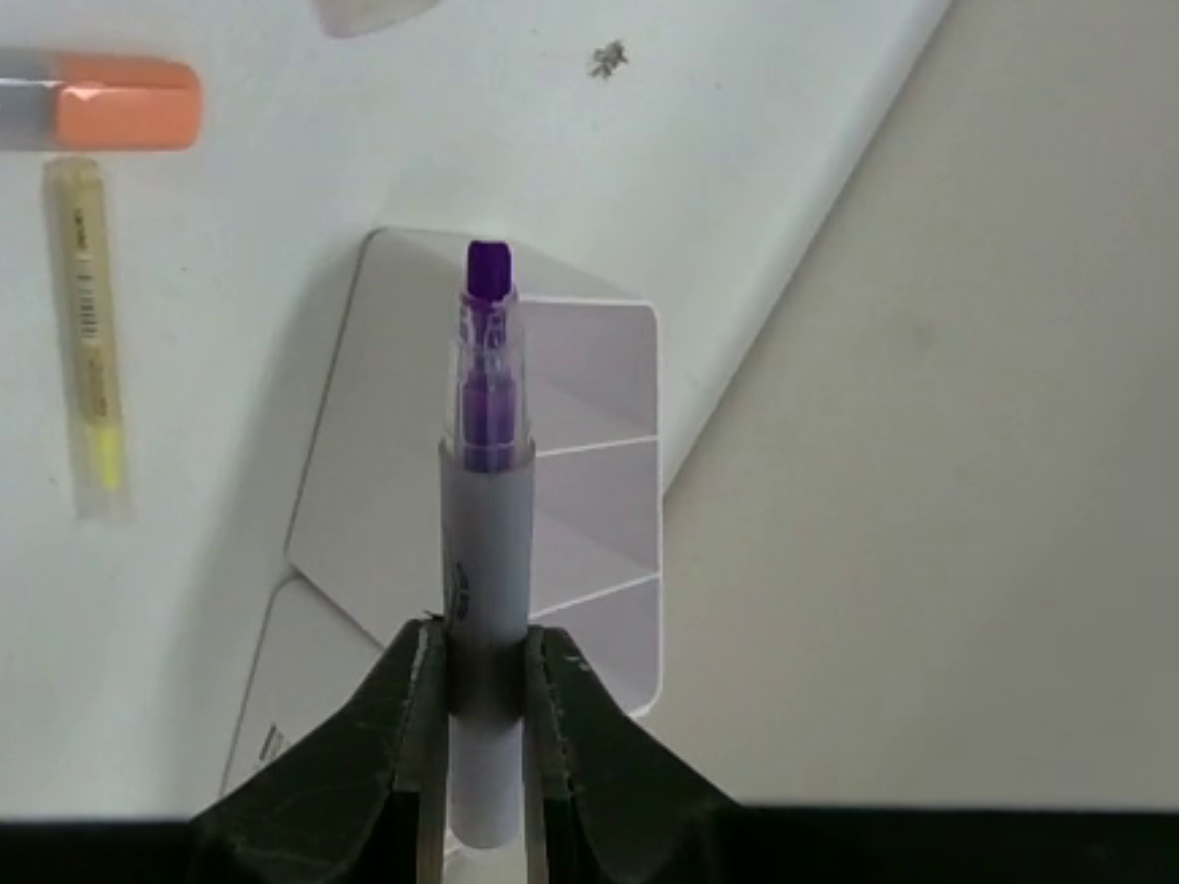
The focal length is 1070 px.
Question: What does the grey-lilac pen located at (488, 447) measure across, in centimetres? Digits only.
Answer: 1.0

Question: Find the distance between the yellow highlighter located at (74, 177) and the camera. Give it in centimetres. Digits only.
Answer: 28.4

